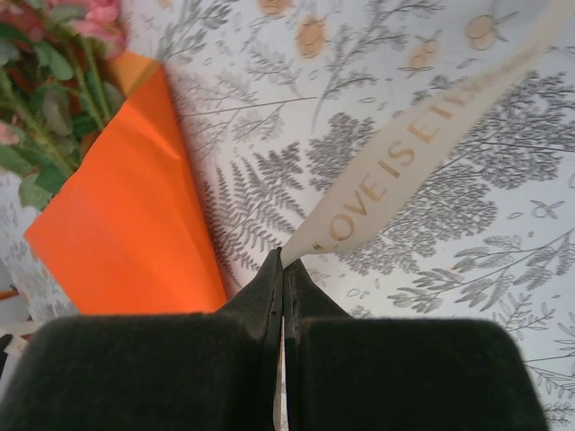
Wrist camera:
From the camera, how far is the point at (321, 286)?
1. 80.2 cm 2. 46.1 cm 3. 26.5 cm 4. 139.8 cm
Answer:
3
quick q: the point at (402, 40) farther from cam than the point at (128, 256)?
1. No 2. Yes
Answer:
1
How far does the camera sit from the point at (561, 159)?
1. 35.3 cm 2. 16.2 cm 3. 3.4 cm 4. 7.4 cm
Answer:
2
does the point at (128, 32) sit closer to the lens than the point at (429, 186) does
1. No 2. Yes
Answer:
1
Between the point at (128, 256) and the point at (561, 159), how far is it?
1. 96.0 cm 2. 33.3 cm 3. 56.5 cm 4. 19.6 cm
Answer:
2
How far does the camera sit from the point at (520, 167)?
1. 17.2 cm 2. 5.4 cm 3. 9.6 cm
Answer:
1
